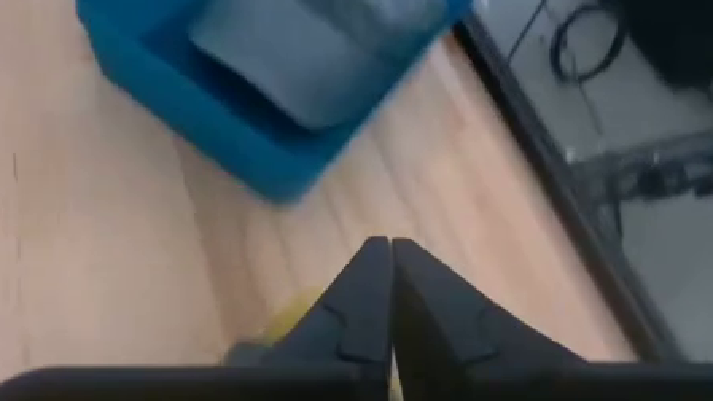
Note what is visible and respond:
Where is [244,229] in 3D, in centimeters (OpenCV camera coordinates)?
(-7.1, 1.8, 32.5)

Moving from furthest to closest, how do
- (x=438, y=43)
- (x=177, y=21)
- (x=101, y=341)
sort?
(x=438, y=43) > (x=177, y=21) > (x=101, y=341)

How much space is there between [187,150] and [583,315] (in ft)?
1.006

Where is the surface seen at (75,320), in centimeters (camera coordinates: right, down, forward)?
(-14.8, 6.3, 27.1)

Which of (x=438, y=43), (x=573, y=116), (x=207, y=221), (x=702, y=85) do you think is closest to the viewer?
(x=207, y=221)

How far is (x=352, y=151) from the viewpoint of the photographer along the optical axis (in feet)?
1.252

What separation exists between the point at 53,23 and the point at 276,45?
15.7 centimetres

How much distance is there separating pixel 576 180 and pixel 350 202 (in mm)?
197

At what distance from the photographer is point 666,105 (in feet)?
6.852

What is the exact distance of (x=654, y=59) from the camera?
218.5 cm

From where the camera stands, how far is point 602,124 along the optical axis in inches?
74.47

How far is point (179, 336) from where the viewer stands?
286 mm

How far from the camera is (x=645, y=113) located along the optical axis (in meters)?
2.014

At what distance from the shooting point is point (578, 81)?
6.269ft

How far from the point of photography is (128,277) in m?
0.289

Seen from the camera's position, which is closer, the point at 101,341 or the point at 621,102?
the point at 101,341

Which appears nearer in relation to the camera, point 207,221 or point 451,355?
point 451,355

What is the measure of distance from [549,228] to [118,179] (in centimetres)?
31.8

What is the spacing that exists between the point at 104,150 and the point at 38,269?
0.268ft

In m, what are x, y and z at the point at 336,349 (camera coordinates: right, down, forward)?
(-0.002, 0.018, 0.062)

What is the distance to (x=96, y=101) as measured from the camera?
1.082ft

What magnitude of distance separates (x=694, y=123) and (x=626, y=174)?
1061mm

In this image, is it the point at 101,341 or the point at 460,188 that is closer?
the point at 101,341
